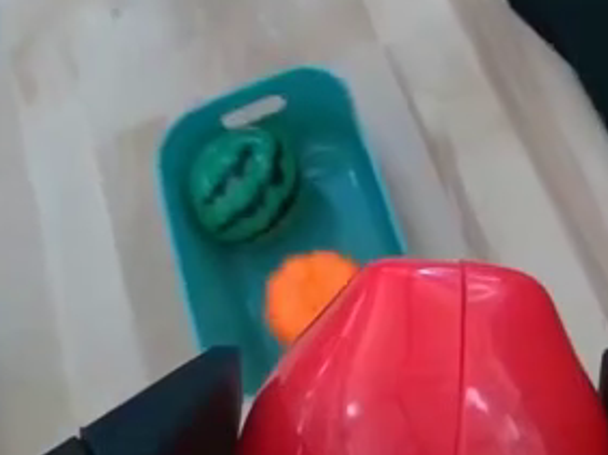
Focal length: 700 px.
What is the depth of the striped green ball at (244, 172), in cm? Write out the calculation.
Real size ≈ 5.3 cm
Endpoints: (244, 130), (244, 240)
Size in pixels = 240 - 130 = 110 px
Depth = focal length × real size / size in pixels = 700 × 5.3 / 110 = 33.7 cm
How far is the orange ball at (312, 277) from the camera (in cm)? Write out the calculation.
Real size ≈ 4.6 cm
Endpoints: (268, 322), (338, 252)
Size in pixels = √((338 - 268)² + (322 - 252)²) = 99 px
Depth = focal length × real size / size in pixels = 700 × 4.6 / 99 = 32.5 cm
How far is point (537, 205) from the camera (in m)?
0.353
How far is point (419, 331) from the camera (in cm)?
8.8
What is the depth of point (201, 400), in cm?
8.6
